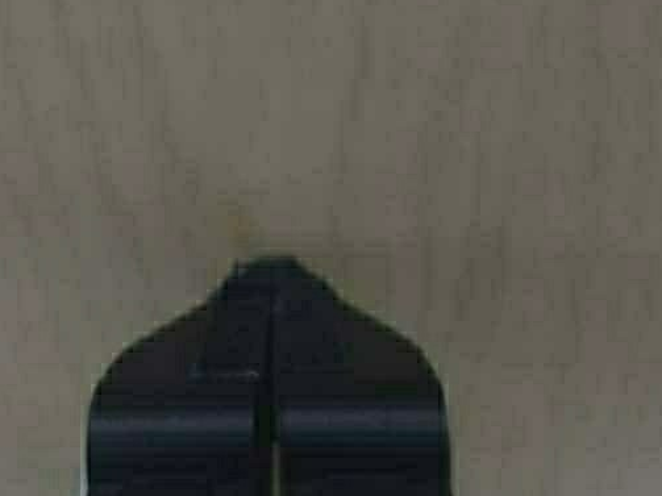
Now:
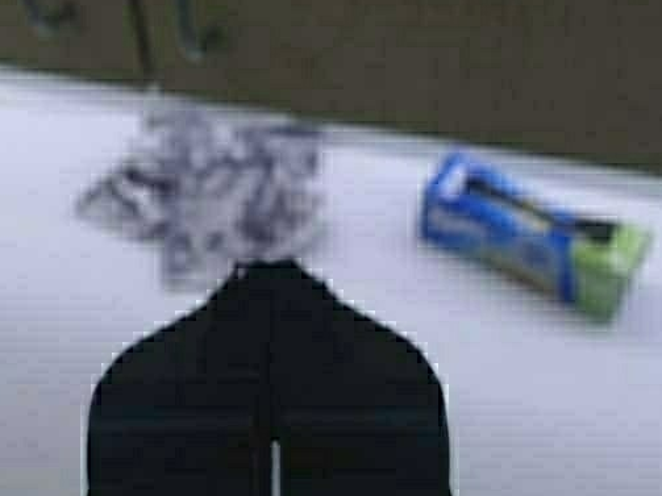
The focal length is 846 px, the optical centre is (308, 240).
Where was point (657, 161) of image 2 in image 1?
out of view
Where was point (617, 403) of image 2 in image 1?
out of view
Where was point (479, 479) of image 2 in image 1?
out of view
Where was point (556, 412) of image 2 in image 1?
out of view
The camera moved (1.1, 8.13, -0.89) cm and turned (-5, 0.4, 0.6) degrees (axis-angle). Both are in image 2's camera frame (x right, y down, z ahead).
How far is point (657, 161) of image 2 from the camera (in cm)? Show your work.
In image 1: out of view, so can't triangulate
Estimated depth ~ 36.4 cm
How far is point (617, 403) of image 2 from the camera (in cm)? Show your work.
In image 1: out of view, so can't triangulate
Estimated depth ~ 64.6 cm
